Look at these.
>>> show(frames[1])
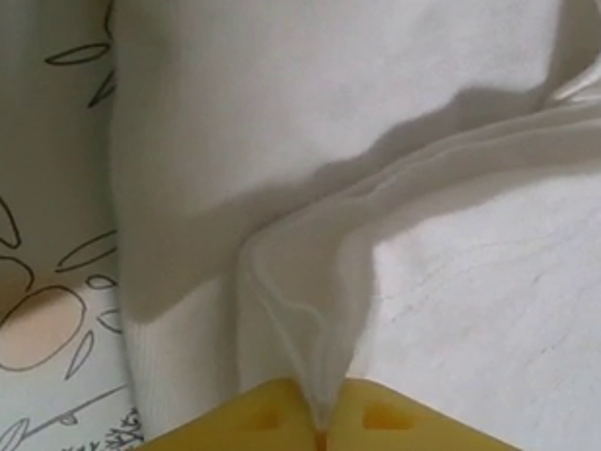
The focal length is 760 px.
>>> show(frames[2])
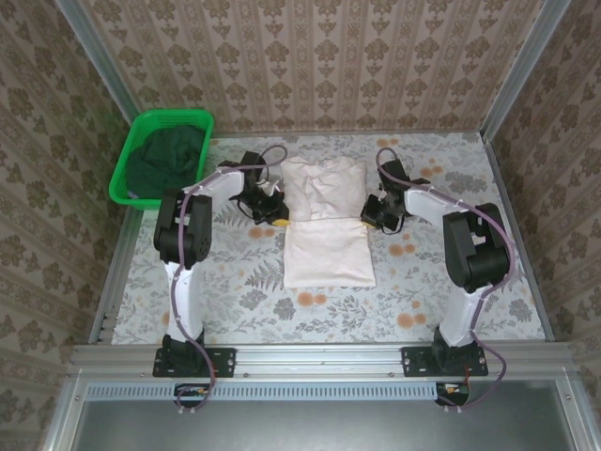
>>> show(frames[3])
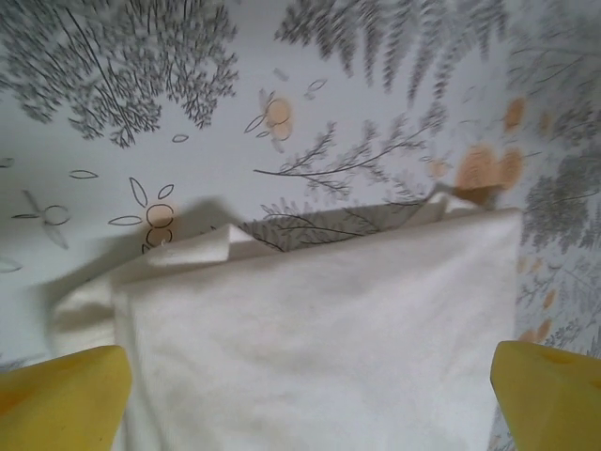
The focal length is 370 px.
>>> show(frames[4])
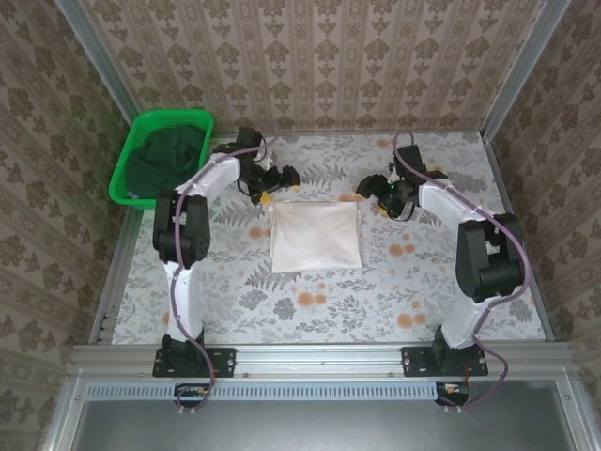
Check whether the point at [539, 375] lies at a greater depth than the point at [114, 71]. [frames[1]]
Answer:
Yes
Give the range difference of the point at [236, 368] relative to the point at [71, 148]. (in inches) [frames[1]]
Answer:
Around 1.1 inches
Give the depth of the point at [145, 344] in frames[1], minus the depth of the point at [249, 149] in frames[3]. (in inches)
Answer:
-1.5 inches
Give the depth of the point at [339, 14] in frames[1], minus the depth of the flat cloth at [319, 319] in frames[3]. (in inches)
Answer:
-2.8 inches
